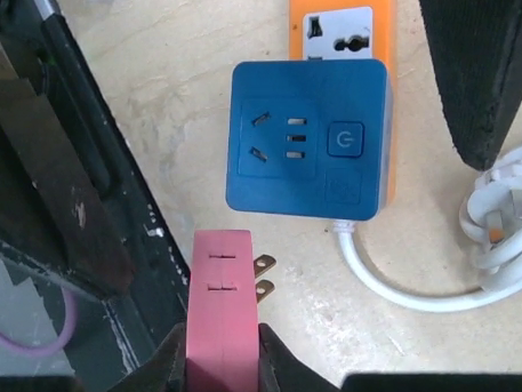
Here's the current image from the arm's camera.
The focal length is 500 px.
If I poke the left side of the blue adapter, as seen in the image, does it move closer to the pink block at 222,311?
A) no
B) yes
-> A) no
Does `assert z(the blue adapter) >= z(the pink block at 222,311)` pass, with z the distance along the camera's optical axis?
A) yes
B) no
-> A) yes
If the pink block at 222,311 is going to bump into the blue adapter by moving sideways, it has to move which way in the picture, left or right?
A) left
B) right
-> B) right
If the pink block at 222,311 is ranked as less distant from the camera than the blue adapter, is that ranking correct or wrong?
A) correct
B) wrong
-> A) correct
